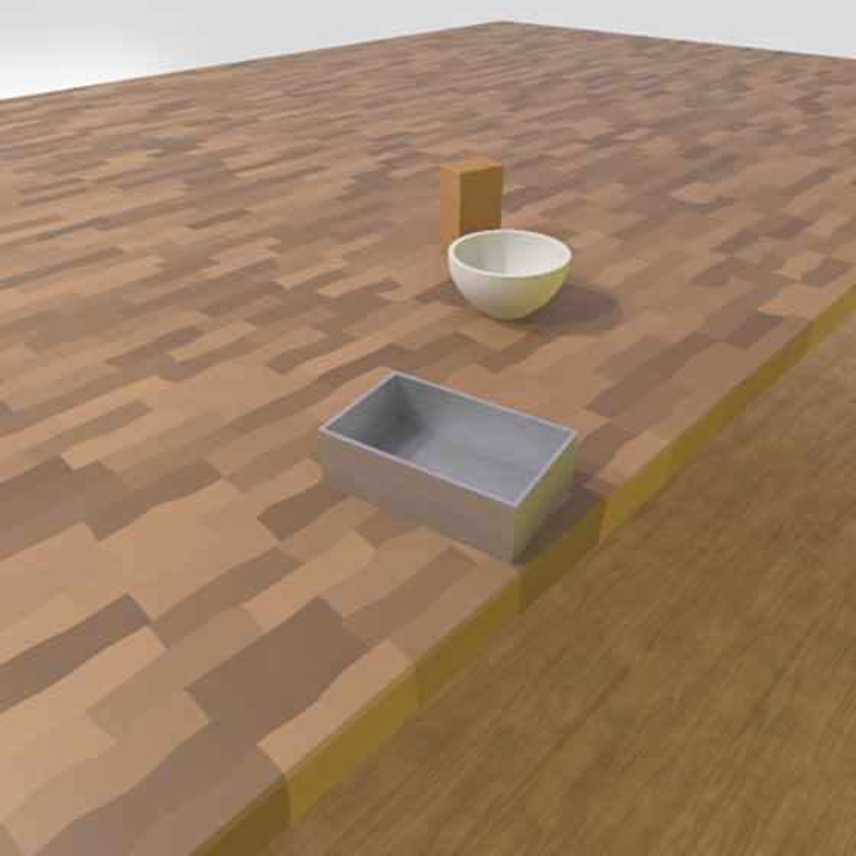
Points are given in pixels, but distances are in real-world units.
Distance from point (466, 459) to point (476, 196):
282 millimeters
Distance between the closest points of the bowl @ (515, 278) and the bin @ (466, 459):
122 millimeters
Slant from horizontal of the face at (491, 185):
90°
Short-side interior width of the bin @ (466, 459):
61 millimeters
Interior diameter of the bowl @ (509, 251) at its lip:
78 millimeters
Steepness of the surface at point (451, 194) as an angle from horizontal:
90°
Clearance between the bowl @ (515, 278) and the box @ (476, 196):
46 millimeters
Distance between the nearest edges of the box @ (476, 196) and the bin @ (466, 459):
233 millimeters
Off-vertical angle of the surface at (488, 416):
0°
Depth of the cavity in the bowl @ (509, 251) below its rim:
41 millimeters
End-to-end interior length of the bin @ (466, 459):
104 millimeters
